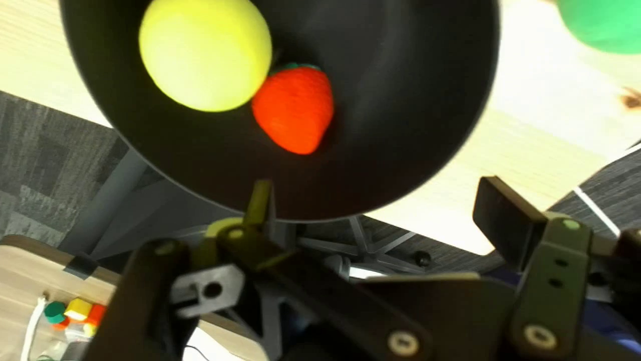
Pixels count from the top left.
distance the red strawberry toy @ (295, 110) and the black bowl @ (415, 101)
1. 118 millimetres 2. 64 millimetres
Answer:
2.
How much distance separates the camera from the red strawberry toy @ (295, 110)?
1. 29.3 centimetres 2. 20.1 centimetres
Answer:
2.
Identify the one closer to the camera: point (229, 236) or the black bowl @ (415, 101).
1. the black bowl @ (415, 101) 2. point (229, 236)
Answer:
2.
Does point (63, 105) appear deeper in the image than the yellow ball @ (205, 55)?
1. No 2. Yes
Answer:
2.
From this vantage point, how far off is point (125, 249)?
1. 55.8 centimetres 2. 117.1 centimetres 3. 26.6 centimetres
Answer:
2.
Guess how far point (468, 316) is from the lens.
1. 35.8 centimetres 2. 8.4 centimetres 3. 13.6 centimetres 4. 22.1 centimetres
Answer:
2.
